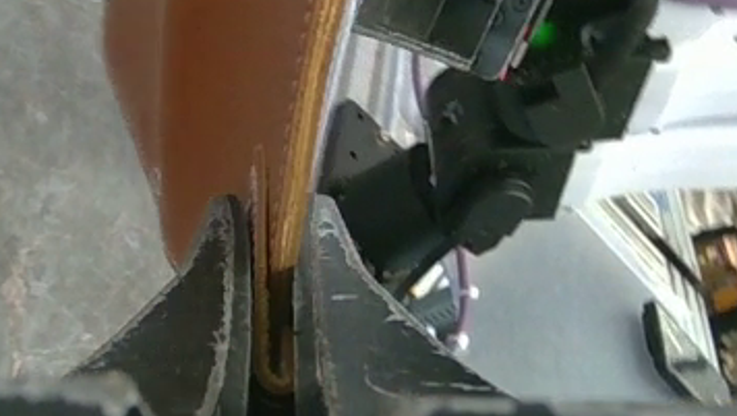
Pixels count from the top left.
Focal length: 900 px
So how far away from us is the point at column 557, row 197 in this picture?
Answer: The point at column 557, row 197 sits about 466 mm away.
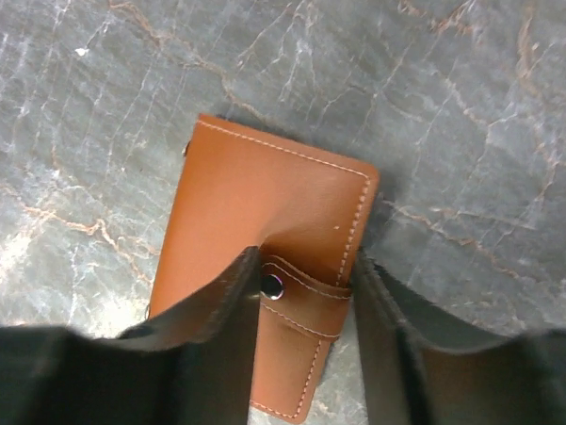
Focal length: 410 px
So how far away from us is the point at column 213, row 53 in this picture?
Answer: The point at column 213, row 53 sits about 171 mm away.
